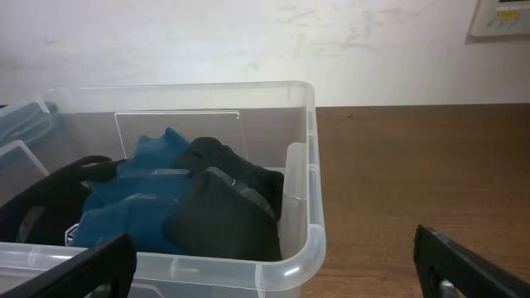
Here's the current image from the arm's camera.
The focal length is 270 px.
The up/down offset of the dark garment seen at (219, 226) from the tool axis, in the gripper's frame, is 9 centimeters down.
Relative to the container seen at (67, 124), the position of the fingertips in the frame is lower.
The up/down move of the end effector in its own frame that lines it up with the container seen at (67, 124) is 7 centimeters down.
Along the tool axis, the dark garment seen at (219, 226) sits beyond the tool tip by 11 centimeters.
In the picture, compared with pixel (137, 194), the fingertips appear lower.
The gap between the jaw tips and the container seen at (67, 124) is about 44 centimeters.
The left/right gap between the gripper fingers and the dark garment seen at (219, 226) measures 4 centimeters to the left.
